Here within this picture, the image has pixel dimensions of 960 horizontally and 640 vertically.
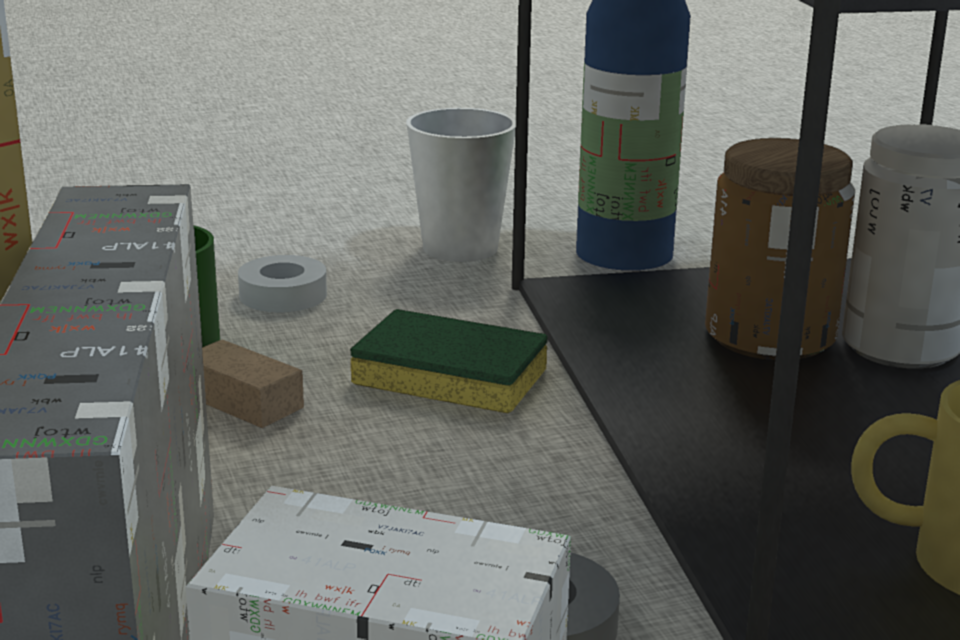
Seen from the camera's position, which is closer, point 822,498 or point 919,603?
point 919,603

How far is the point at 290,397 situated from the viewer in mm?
849

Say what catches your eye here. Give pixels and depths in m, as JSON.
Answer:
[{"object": "jar", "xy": [764, 245], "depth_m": 0.883}, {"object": "sponge", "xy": [450, 360], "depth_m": 0.868}]

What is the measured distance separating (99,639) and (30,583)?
0.097 ft

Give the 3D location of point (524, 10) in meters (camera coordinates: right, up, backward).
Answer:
(0.030, 0.208, -0.956)

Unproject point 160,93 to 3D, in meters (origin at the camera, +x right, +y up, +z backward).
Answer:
(-0.344, 0.244, -1.535)

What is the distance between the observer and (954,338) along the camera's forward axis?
90.2 cm

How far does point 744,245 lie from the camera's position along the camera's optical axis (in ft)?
2.923

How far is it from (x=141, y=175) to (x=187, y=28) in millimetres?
617

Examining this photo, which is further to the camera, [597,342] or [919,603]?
[597,342]

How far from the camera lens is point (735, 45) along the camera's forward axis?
1.787 m

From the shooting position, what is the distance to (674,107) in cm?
103.8

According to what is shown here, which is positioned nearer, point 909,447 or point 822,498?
point 822,498

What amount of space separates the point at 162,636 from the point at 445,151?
58.0 centimetres

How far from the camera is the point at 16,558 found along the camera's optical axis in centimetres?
44.5

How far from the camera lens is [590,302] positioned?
1.000 m

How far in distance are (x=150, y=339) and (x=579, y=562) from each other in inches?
10.13

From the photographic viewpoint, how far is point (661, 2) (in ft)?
3.298
